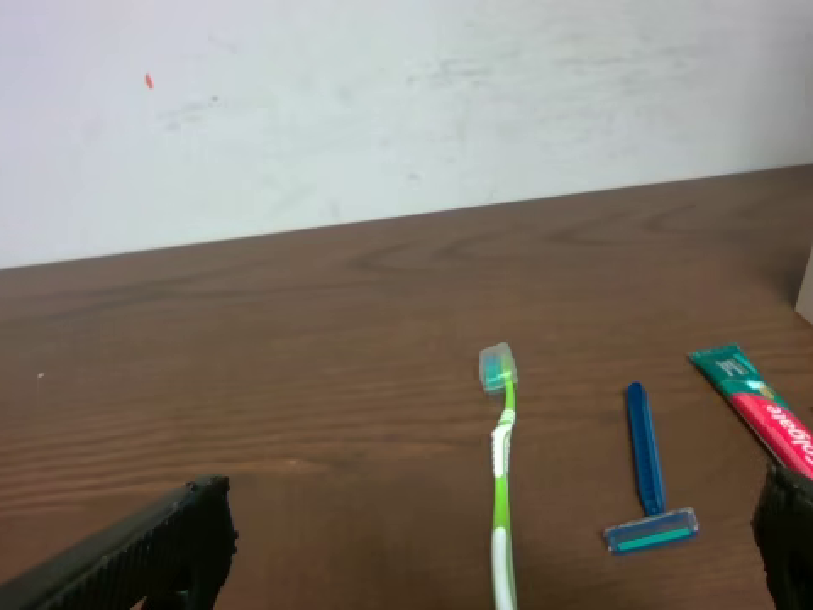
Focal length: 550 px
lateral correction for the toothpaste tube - right: 15.3 cm
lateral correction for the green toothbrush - right: 1.0 cm
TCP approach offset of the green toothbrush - 25.1 cm
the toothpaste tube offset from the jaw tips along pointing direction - 22.9 cm
